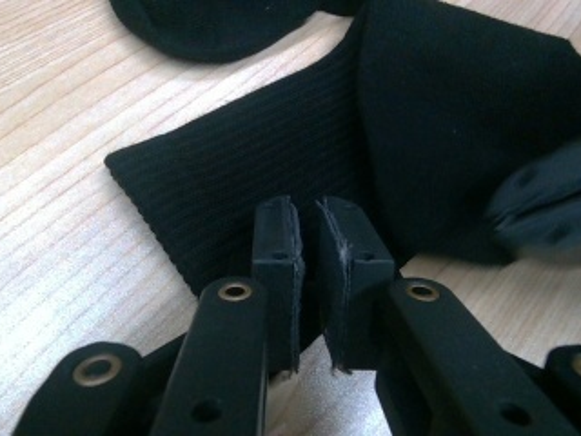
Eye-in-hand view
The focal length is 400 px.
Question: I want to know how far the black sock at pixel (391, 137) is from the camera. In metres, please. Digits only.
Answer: 0.12

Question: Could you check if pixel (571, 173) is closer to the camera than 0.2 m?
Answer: yes

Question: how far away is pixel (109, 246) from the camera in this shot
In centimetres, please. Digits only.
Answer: 11

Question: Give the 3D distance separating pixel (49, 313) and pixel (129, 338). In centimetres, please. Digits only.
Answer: 2

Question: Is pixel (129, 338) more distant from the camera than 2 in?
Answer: yes

